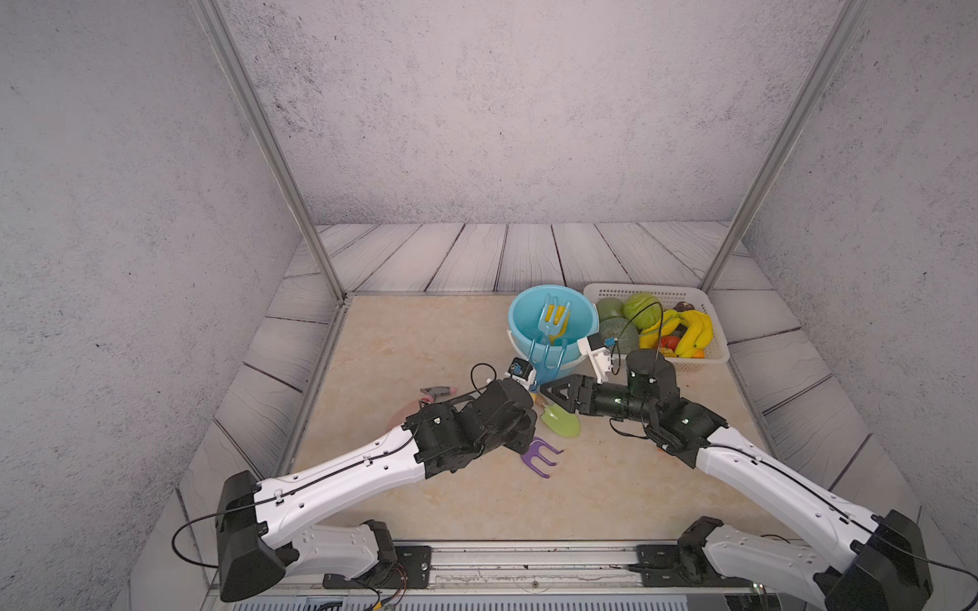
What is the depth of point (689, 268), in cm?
120.9
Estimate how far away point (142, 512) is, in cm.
58.6
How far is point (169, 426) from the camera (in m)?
0.63
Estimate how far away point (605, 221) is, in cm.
107.0
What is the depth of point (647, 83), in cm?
82.1
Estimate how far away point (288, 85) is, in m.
0.82
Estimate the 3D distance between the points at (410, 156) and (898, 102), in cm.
94.2
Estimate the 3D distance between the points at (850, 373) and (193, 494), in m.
1.25
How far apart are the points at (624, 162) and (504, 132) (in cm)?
30.6
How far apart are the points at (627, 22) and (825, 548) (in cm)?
89.4
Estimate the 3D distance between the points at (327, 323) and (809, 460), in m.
1.32
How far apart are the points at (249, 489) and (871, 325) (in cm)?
101.5
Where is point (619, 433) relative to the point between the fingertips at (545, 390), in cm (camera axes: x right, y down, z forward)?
12.1, 6.3, -6.0
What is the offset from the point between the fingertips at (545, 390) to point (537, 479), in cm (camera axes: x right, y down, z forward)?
-0.2, 22.1, 13.1
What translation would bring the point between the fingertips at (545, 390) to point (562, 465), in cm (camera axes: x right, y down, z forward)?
5.7, 19.8, 15.4
